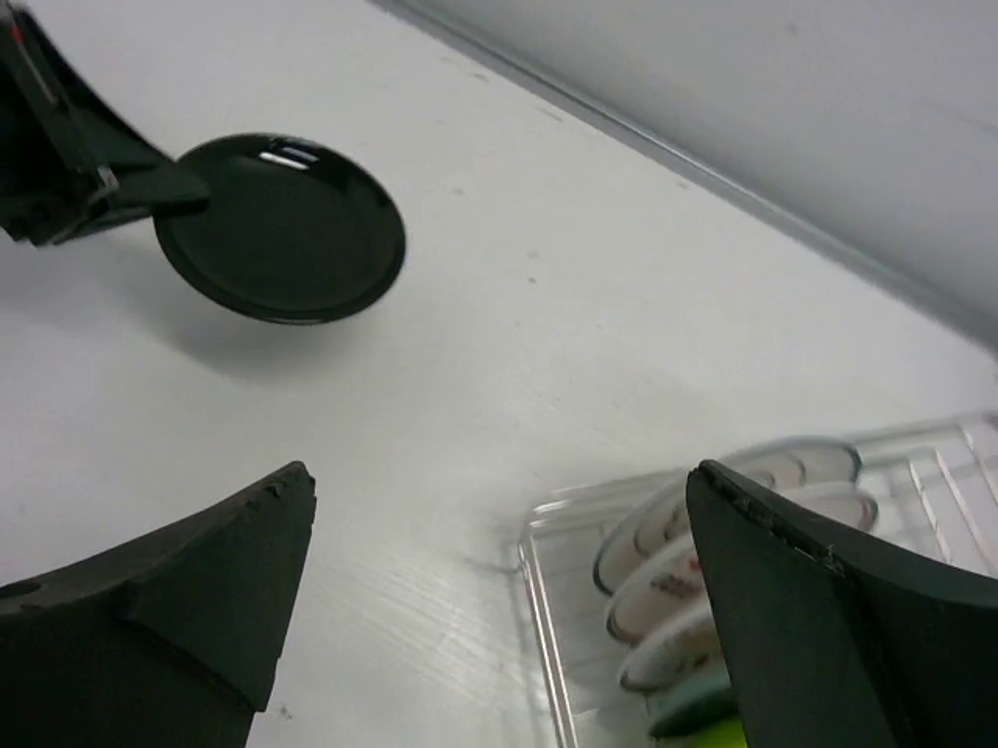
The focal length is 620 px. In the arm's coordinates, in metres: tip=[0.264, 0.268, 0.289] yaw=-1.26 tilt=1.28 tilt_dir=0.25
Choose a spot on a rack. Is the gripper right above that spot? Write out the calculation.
Rack: pixel (538, 599)
Spot straight below the gripper: (416, 596)
Error right in the image ≈ 0.086 m
Error up in the image ≈ -0.001 m
Image right, in the arm's axes = (cos(yaw), sin(yaw)) = (cos(-1.26), sin(-1.26)) = (0.306, -0.952)
Image up, in the arm's axes = (-sin(yaw), cos(yaw)) = (0.952, 0.306)
Move = error right × image right + error up × image up = 0.086 × (0.306, -0.952) + (-0.001) × (0.952, 0.306) = (0.025, -0.082) m
Target = tip + move = (0.264, 0.268) + (0.025, -0.082) = (0.289, 0.186) m
Distance to move = √(0.025² + (-0.082)²) = 0.086 m
Lined up (within 0.02 m)? 0.086 ≥ 0.02, so no
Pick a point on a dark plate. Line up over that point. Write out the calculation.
Dark plate: pixel (281, 226)
Spot straight below the gripper: (416, 596)
Error right in the image ≈ -0.106 m
Error up in the image ≈ 0.220 m
Image right, in the arm's axes = (cos(yaw), sin(yaw)) = (cos(-1.26), sin(-1.26)) = (0.306, -0.952)
Image up, in the arm's axes = (-sin(yaw), cos(yaw)) = (0.952, 0.306)
Move = error right × image right + error up × image up = -0.106 × (0.306, -0.952) + 0.220 × (0.952, 0.306) = (0.177, 0.168) m
Target = tip + move = (0.264, 0.268) + (0.177, 0.168) = (0.441, 0.436) m
Distance to move = √(0.177² + 0.168²) = 0.244 m
Already lined up (within 0.02 m)? 0.244 ≥ 0.02, so no
